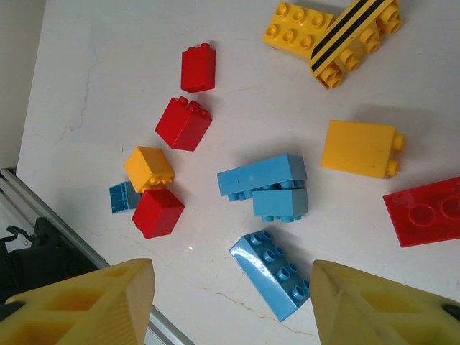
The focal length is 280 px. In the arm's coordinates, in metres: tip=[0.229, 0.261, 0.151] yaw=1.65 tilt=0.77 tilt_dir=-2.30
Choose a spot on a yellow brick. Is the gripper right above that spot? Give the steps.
Yellow brick: at (358, 147)
Spot straight below the gripper: (335, 227)
Error right in the picture ~ 0.021 m
Error up in the picture ~ 0.054 m
Picture right, in the arm's axes = (cos(yaw), sin(yaw)) = (cos(1.65), sin(1.65)) = (-0.079, 0.997)
Picture up, in the arm's axes = (-sin(yaw), cos(yaw)) = (-0.997, -0.079)
Move = error right * picture right + error up * picture up = 0.021 * (-0.079, 0.997) + 0.054 * (-0.997, -0.079) = (-0.055, 0.017) m
Target = tip + move = (0.229, 0.261) + (-0.055, 0.017) = (0.174, 0.278) m
Length of the move = sqrt((-0.055)**2 + 0.017**2) = 0.058 m
Lined up (within 0.02 m)? 0.058 >= 0.02, so no
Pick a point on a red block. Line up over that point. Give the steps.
Red block: at (424, 212)
Spot straight below the gripper: (335, 227)
Error right in the picture ~ 0.054 m
Error up in the picture ~ 0.016 m
Picture right, in the arm's axes = (cos(yaw), sin(yaw)) = (cos(1.65), sin(1.65)) = (-0.079, 0.997)
Picture up, in the arm's axes = (-sin(yaw), cos(yaw)) = (-0.997, -0.079)
Move = error right * picture right + error up * picture up = 0.054 * (-0.079, 0.997) + 0.016 * (-0.997, -0.079) = (-0.020, 0.053) m
Target = tip + move = (0.229, 0.261) + (-0.020, 0.053) = (0.209, 0.314) m
Length of the move = sqrt((-0.020)**2 + 0.053**2) = 0.057 m
Already lined up (within 0.02 m)? 0.057 >= 0.02, so no
